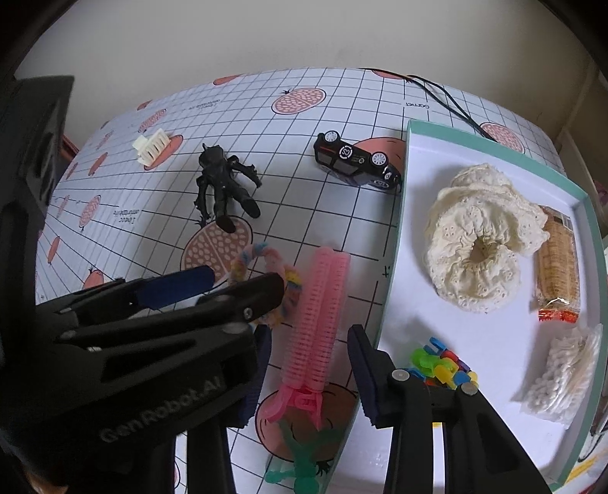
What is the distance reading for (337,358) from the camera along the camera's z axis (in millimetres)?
135

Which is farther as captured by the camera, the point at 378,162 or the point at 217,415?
the point at 378,162

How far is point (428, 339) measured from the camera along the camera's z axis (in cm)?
12.5

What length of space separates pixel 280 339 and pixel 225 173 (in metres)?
0.14

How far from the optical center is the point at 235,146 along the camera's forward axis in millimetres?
240

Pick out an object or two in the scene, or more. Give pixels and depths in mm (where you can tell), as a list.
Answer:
- tray (403, 213)
- snack pack (557, 259)
- white bag (565, 375)
- lace scrunchie (476, 244)
- pink roller (319, 317): 122 mm

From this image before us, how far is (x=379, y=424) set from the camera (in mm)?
57

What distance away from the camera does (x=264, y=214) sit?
0.19m

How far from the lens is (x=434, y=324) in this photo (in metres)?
0.13

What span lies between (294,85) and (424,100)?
7.04 inches

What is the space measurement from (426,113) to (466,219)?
175mm

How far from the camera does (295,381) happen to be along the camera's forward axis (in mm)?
109

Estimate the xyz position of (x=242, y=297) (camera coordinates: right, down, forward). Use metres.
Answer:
(-0.025, 0.021, 0.093)

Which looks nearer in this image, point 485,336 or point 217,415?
point 217,415

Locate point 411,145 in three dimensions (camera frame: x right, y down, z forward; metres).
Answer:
(0.096, -0.095, 0.186)

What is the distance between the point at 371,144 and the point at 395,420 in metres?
0.22

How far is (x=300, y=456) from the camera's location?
10.1cm

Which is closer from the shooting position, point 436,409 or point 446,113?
point 436,409
